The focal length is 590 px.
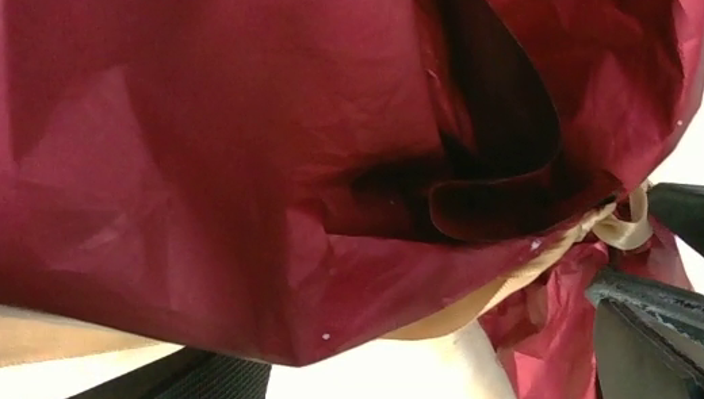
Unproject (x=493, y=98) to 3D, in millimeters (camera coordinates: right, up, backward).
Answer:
(35, 25, -142)

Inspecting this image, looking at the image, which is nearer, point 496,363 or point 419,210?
point 419,210

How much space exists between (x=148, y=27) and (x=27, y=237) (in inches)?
1.09

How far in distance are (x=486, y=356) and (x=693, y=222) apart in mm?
118

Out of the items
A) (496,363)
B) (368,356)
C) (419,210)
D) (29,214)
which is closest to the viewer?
(29,214)

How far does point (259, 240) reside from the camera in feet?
0.327

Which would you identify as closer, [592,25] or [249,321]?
[249,321]

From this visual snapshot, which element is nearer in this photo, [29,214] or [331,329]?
[29,214]

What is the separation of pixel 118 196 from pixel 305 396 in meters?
0.159

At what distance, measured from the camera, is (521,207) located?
149mm

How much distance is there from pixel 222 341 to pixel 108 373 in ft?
0.334

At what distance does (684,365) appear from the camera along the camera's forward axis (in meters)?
0.092

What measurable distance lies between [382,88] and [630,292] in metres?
0.105

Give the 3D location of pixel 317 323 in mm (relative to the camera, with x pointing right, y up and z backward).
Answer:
(-6, -23, -110)

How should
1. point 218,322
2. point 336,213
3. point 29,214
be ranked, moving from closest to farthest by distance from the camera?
point 29,214 < point 218,322 < point 336,213

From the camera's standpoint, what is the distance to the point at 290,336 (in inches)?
4.17

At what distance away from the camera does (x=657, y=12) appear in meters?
0.140

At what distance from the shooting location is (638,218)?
0.182 metres

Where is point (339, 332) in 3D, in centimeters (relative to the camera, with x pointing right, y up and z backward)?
(-0.2, -2.6, -11.3)

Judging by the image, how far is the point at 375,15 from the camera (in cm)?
10.0

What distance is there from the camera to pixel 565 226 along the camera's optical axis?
0.159 m

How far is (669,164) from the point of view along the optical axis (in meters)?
0.334

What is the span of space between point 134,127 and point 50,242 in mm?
16
